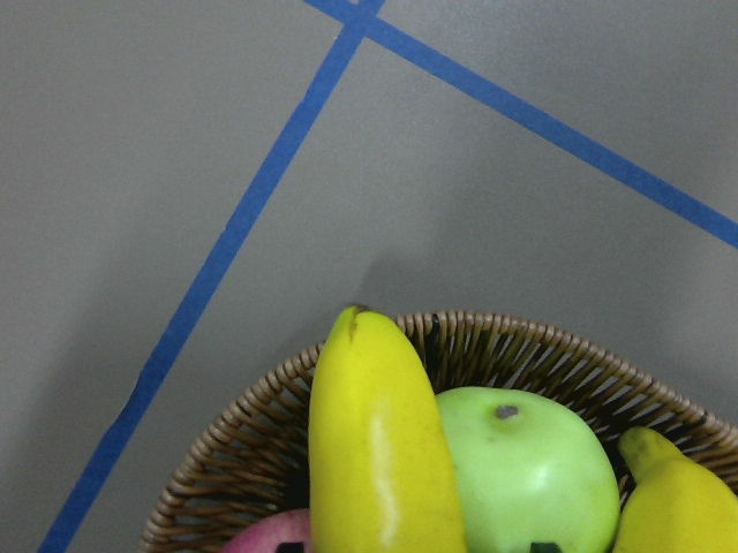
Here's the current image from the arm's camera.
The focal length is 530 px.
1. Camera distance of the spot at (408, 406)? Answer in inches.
5.6 inches.
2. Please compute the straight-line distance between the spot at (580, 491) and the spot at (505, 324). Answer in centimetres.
5.7 centimetres.
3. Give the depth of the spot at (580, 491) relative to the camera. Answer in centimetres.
15.9 centimetres.
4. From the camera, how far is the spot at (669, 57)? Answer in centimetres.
23.8 centimetres.
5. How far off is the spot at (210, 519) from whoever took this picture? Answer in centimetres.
19.5 centimetres.
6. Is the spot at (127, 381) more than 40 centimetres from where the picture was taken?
No.
